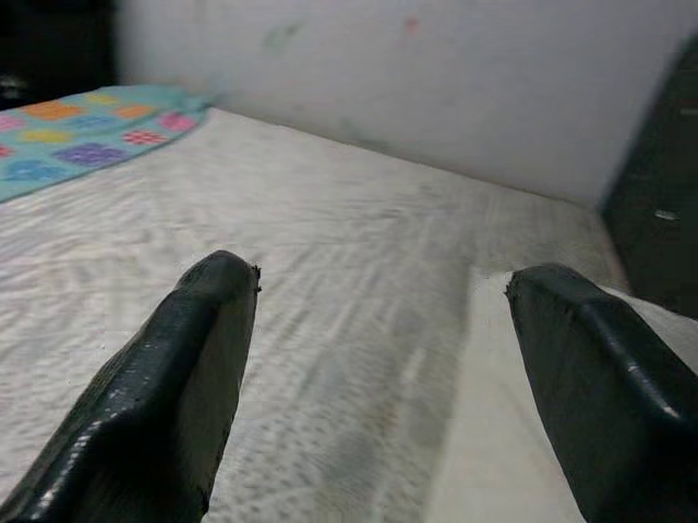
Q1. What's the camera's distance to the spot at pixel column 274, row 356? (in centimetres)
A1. 64.4 centimetres.

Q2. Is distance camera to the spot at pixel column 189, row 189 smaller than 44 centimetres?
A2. No.

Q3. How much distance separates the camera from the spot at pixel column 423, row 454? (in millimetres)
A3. 553 millimetres.

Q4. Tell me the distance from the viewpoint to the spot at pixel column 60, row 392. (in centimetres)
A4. 53.9 centimetres.

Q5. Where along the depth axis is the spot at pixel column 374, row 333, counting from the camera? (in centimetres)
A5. 72.1 centimetres.

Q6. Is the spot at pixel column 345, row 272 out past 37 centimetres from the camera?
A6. Yes.

